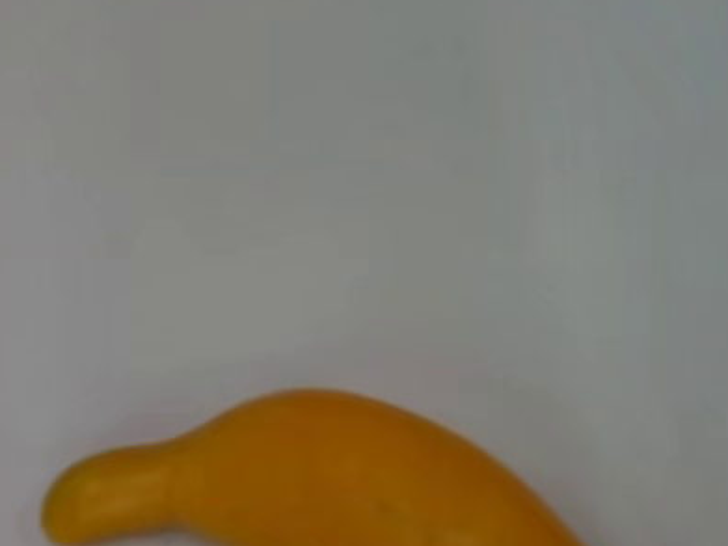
- What's the depth to the spot at <112, 487>? Use mm.
- I'd estimate 206 millimeters.
- In this picture, how far from the camera is the spot at <118, 172>? Use mm.
- Estimated at 242 millimeters.
- Please determine how far apart the spot at <138, 518> and the spot at <319, 366> are. Use mm.
- About 46 millimeters apart.
